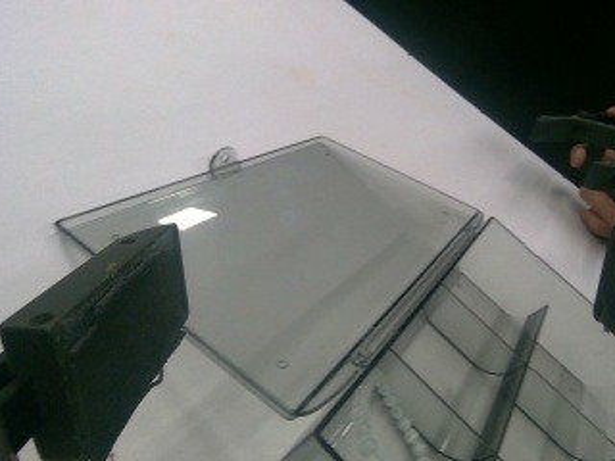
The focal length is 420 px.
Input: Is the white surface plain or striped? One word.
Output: Plain
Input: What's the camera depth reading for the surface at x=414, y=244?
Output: 268 mm
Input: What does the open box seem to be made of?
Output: It seems to be made of clear, grey-tinted plastic.
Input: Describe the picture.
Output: An open, see-through compartment box with pale beads inside lies on a white surface, with a dark gripper jaw at the left and part of a hand by dark objects at the right.
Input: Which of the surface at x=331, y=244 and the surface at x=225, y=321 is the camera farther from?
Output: the surface at x=331, y=244
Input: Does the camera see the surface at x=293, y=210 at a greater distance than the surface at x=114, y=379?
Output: yep
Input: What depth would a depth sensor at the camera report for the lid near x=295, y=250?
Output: 223 mm
